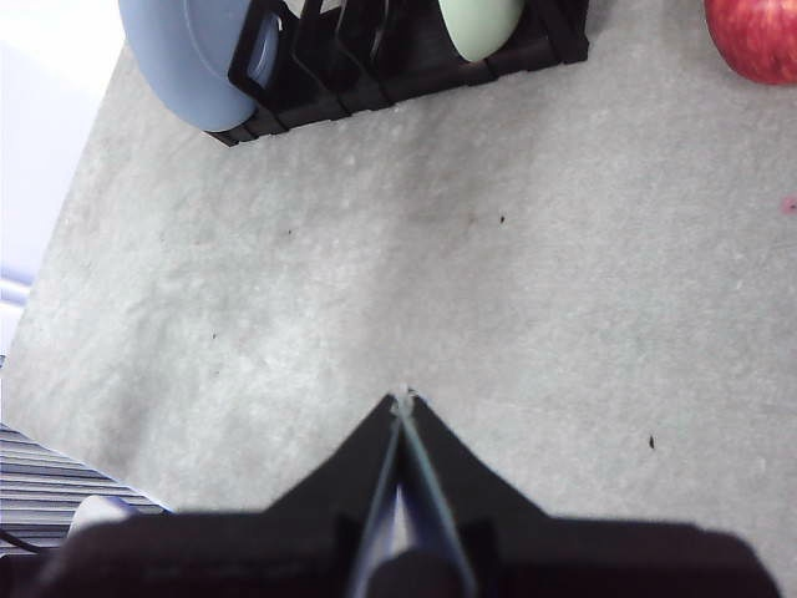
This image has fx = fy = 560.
Should the end effector go left or right so it's aligned with the apple? -> right
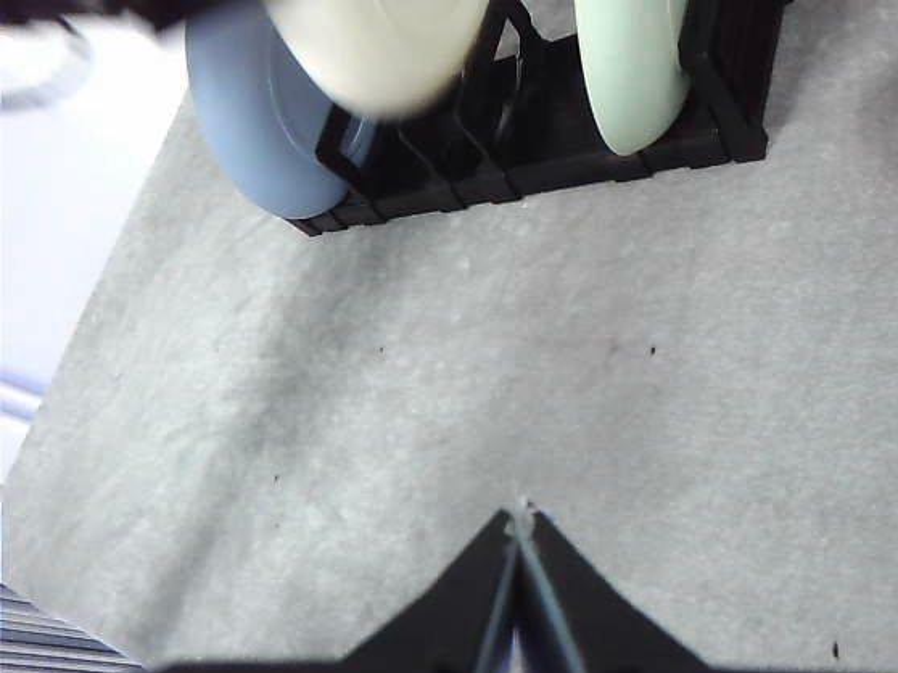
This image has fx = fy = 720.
Should the end effector go left or right so it's aligned with the rack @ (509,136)? -> left
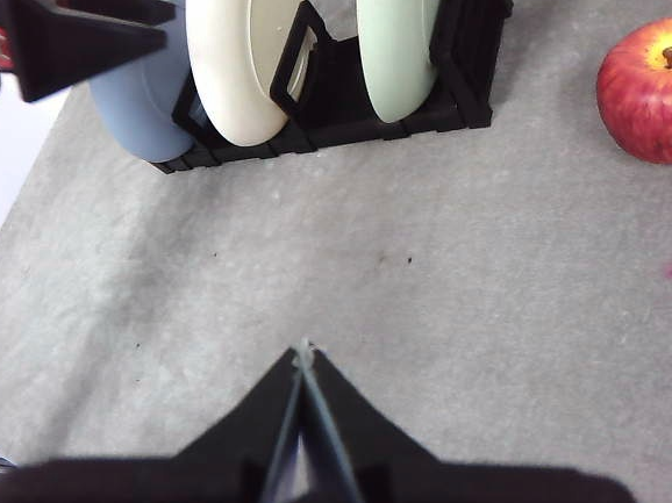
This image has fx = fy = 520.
Should the end effector go left or right so it's aligned with the rack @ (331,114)? -> right
